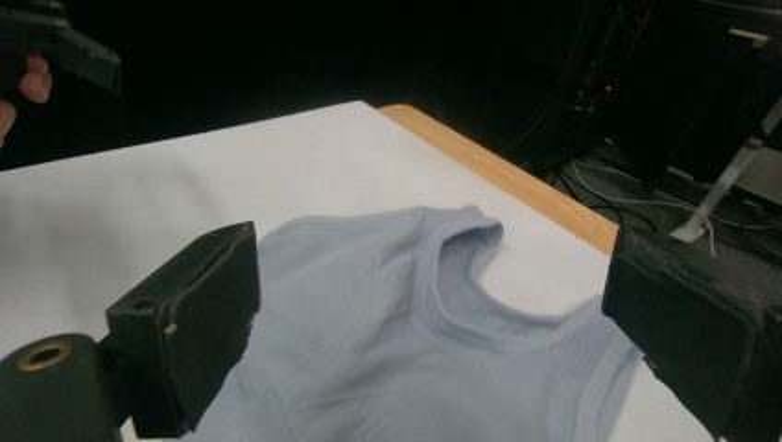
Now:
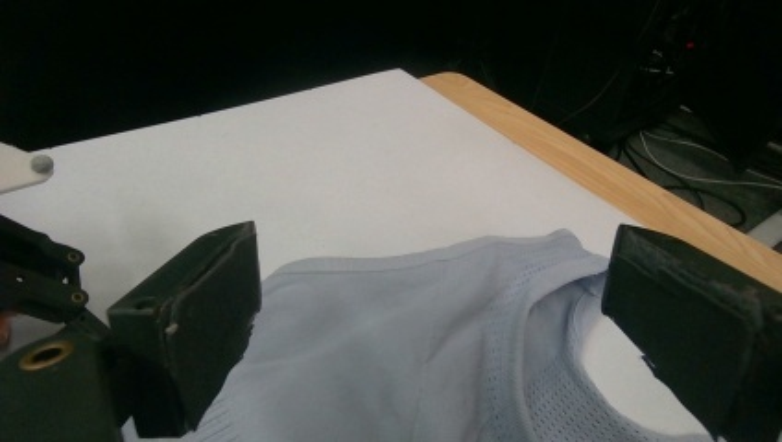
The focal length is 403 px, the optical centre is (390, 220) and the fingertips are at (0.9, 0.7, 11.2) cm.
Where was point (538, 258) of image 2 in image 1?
[451, 217]
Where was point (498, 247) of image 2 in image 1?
[426, 211]
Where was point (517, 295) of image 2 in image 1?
[436, 236]
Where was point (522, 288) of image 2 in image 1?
[439, 232]
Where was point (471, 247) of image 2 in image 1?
[408, 210]
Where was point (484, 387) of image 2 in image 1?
[414, 288]
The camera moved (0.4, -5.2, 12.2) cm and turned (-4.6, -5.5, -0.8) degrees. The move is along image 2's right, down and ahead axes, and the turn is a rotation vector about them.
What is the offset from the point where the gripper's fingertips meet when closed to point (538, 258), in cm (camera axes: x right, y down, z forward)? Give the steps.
In image 1: (451, 217)
Lens distortion: small
Corrected for the turn = (451, 217) rotated by (4.6, 5.5, 0.8) degrees = (492, 185)
Disparity in y = 185 − 258 = -73 px
Pixels from centre = 185 − 220 = -35 px
Depth = (focal length × move down − pixels from centre × move ahead) ÷ disparity = (403 × (-5.2) − (-35) × 12.2) ÷ (-73) = (-2095.6 − (-427)) ÷ (-73) = -1668.6 ÷ (-73) = 22.9 cm
Right of the camera = (x − centre x) × depth ÷ focal length = (538 − 390) × 22.9 ÷ 403 = 8.4 cm
Down from the camera = (y − centre y) × depth ÷ focal length = (258 − 220) × 22.9 ÷ 403 = 2.2 cm
From the fingertips = (right, down, depth) − fingertips = (8.4, 2.2, 22.9) − (0.9, 0.7, 11.2) = (7.5, 1.5, 11.7) cm
If I closed now, would that point be between the fingertips? no
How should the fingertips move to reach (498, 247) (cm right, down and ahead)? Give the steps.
In image 1: (426, 211)
Lens distortion: small
Corrected for the turn = (426, 211) rotated by (4.6, 5.5, 0.8) degrees = (466, 179)
Disparity in y = 179 − 247 = -68 px
Pixels from centre = 179 − 220 = -41 px
Depth = (focal length × move down − pixels from centre × move ahead) ÷ disparity = (403 × (-5.2) − (-41) × 12.2) ÷ (-68) = (-2095.6 − (-500.2)) ÷ (-68) = -1595.4 ÷ (-68) = 23.5 cm
Right of the camera = (x − centre x) × depth ÷ focal length = (498 − 390) × 23.5 ÷ 403 = 6.3 cm
Down from the camera = (y − centre y) × depth ÷ focal length = (247 − 220) × 23.5 ÷ 403 = 1.6 cm
From the fingertips = (right, down, depth) − fingertips = (6.3, 1.6, 23.5) − (0.9, 0.7, 11.2) = (5.4, 0.9, 12.3) cm
If I closed now, would that point be between the fingertips? no
